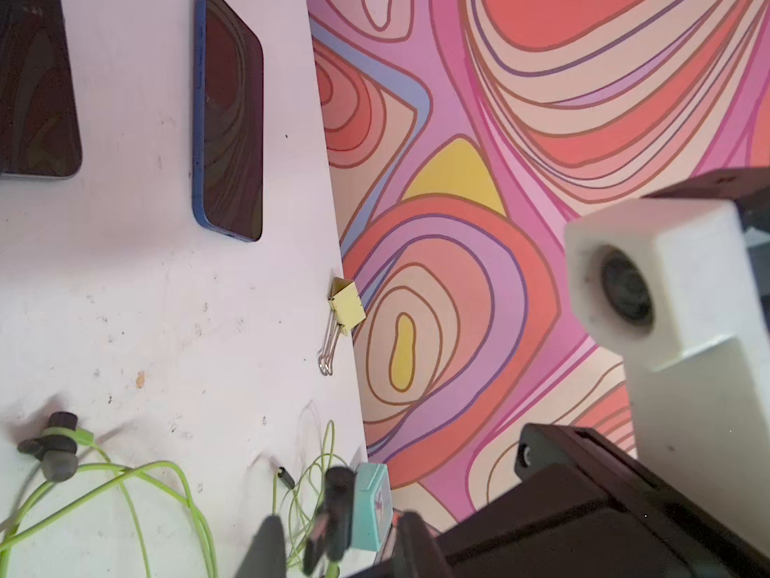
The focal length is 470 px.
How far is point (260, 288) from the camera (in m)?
0.35
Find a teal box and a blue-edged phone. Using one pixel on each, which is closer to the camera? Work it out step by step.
Teal box: pixel (370, 521), depth ≈ 46.8 cm
Blue-edged phone: pixel (226, 113), depth ≈ 31.1 cm
Compare the depths: 31.1 < 46.8
Closer: blue-edged phone
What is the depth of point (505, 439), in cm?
55.4
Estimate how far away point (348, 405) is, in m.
0.50
